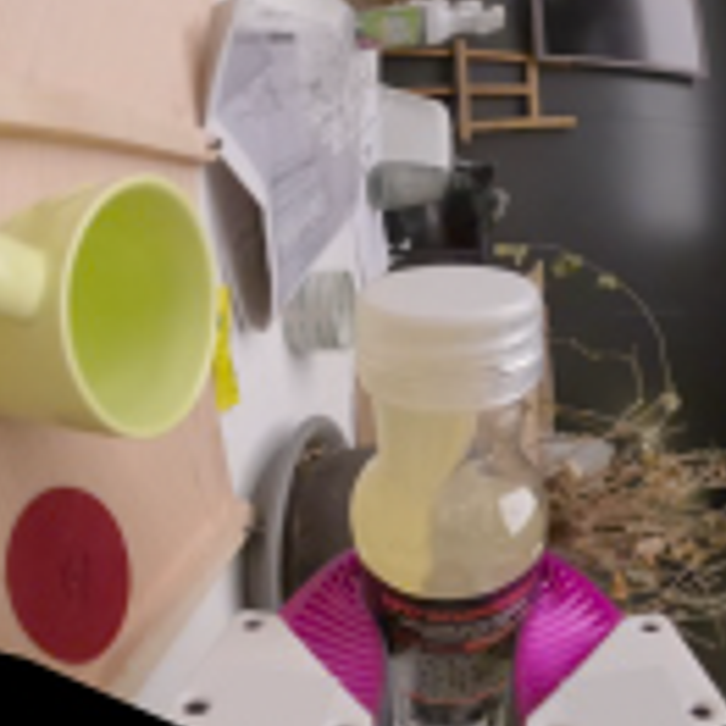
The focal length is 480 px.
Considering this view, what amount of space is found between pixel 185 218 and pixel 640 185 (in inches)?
97.29

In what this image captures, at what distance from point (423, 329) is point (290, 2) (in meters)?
0.51

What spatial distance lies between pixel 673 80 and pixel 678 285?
1116 millimetres

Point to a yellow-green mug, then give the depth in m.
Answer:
[91, 302], 0.178 m

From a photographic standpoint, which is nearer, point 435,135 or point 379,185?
point 379,185

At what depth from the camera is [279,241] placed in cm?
40.8

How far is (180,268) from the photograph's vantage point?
168 mm

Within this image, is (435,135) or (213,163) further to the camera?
(435,135)

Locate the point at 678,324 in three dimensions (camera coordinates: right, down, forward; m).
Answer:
(1.667, -0.209, 2.183)

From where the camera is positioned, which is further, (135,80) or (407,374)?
(135,80)

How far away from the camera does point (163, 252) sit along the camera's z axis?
165 millimetres

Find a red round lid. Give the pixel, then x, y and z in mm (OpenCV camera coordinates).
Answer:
(74,568), at (-147, 97, 187)

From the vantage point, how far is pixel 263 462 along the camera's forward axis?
0.42 meters

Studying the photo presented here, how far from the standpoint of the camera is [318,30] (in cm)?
45.8

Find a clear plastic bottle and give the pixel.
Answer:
(446, 435)

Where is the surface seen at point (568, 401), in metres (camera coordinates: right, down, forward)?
(1.104, 0.216, 2.461)

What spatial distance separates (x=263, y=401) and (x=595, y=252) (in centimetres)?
222.4

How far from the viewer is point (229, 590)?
13.30 inches

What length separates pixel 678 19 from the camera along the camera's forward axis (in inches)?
61.04

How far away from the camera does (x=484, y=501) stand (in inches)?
3.64
